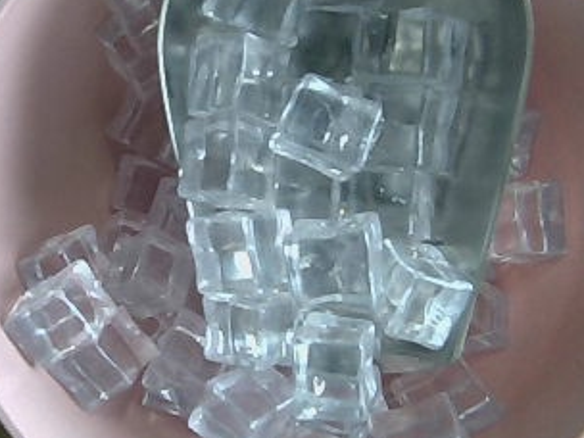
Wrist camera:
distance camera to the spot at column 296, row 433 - 258 millimeters.
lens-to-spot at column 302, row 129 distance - 248 millimeters.
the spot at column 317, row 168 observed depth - 250 millimeters.
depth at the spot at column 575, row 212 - 288 millimeters.
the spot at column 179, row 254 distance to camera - 273 millimeters.
